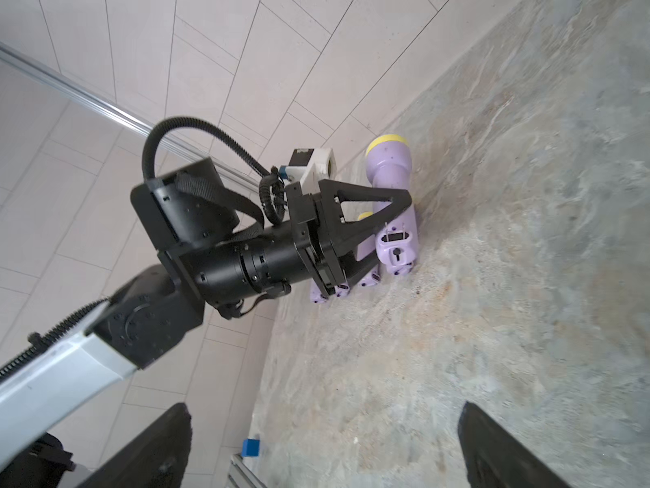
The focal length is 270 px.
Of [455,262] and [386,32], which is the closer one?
[455,262]

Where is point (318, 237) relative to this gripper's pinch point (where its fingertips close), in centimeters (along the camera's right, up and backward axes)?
(-0.5, 6.0, -13.9)

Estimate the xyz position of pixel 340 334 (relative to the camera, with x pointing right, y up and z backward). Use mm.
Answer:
(28, -156, -492)

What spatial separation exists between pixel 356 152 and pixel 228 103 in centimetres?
33.4

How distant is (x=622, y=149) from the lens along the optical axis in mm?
250

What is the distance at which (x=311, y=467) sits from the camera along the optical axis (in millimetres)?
433

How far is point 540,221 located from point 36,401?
48.5cm

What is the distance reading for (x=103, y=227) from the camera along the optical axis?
67.4 cm

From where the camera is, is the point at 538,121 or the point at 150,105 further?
the point at 150,105

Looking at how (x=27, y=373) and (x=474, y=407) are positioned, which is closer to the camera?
(x=474, y=407)

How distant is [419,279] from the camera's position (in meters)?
0.384

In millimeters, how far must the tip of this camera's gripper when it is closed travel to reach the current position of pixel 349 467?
368

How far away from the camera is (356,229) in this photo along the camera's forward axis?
0.778 ft

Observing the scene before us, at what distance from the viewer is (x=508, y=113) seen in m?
0.362

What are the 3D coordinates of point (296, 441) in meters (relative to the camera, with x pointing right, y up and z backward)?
(-0.052, -0.343, -0.489)

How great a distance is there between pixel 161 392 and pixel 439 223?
740 mm

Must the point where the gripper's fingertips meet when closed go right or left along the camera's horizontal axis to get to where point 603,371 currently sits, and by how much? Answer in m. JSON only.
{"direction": "right", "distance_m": 0.212}

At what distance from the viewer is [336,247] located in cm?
22.9

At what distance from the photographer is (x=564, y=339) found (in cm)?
23.1

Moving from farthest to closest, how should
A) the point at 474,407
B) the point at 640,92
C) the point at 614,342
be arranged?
1. the point at 640,92
2. the point at 614,342
3. the point at 474,407

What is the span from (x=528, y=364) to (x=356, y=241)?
18.8 cm

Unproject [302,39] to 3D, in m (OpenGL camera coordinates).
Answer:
(-0.043, 0.355, -0.529)

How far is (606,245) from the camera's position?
0.232 meters

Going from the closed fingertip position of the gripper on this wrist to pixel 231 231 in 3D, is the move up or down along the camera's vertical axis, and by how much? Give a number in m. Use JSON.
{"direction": "up", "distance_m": 0.065}

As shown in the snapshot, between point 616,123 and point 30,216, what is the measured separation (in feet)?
3.252

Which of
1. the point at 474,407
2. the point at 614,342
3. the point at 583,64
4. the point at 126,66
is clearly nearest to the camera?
the point at 474,407

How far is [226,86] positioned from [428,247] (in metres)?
0.558
